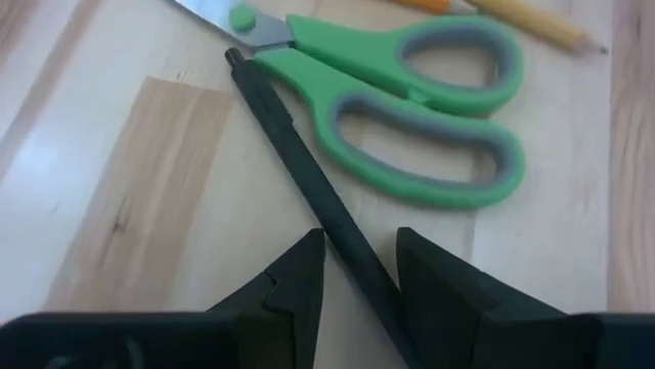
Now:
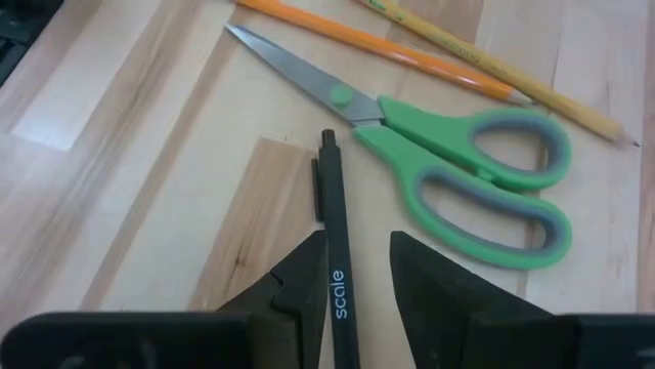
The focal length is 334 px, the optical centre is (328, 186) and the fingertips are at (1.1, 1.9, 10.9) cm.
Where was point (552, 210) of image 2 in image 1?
[504, 135]
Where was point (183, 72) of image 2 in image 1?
out of view
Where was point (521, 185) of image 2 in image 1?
[463, 104]
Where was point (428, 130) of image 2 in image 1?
[347, 49]
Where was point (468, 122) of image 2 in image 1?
[396, 36]
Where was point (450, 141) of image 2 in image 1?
[374, 60]
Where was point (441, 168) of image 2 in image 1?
[365, 94]
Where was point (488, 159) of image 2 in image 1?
[422, 77]
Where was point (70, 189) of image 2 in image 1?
out of view
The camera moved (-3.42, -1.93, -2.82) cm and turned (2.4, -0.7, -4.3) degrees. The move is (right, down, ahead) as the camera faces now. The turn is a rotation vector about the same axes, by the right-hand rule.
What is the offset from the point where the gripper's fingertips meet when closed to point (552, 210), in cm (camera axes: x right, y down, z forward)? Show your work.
Match in image 1: (504, 135)
Lens distortion: small
Without the rotation = (504, 135) rotated by (-2.4, 0.7, 4.3) degrees = (511, 162)
Parallax in y = 162 - 210 = -48 px
Pixels from centre = 162 - 186 = -24 px
Depth = (focal length * move down - pixels from centre * move ahead) / parallax = (334 * (-1.93) - (-24) * (-2.82)) / (-48) = (-644.62 - 67.68) / (-48) = -712.3 / (-48) = 14.8 cm
Right of the camera = (x - centre x) * depth / focal length = (552 - 328) * 14.8 / 334 = 9.9 cm
Down from the camera = (y - centre y) * depth / focal length = (210 - 186) * 14.8 / 334 = 1.1 cm
From the fingertips = (right, down, depth) - fingertips = (9.9, 1.1, 14.8) - (1.1, 1.9, 10.9) = (8.8, -0.8, 3.9) cm
Would the fingertips close on that exact spot? no
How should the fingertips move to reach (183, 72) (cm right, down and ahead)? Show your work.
Match in image 1: out of view, so can't triangulate
Depth ~ 17.5 cm
Right of the camera = (x - centre x) * depth / focal length = (183 - 328) * 17.5 / 334 = -7.6 cm
Down from the camera = (y - centre y) * depth / focal length = (72 - 186) * 17.5 / 334 = -6.0 cm
From the fingertips = (right, down, depth) - fingertips = (-7.6, -6.0, 17.5) - (1.1, 1.9, 10.9) = (-8.7, -7.9, 6.6) cm
Would the fingertips close on that exact spot? no
